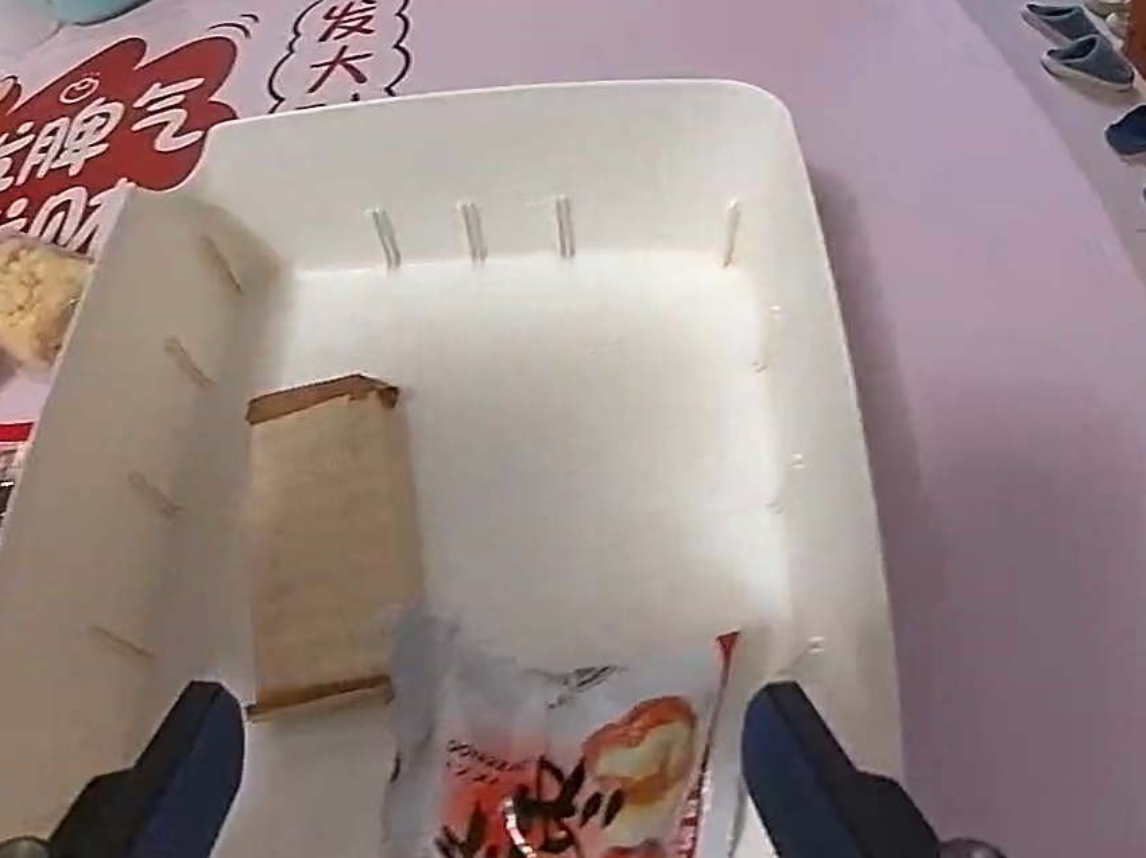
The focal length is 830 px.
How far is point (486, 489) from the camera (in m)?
0.296
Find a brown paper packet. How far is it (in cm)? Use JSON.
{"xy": [332, 536], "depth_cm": 28.3}
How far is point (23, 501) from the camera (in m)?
0.223
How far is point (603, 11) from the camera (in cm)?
43.6
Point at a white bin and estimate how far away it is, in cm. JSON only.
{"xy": [828, 299], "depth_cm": 21.1}
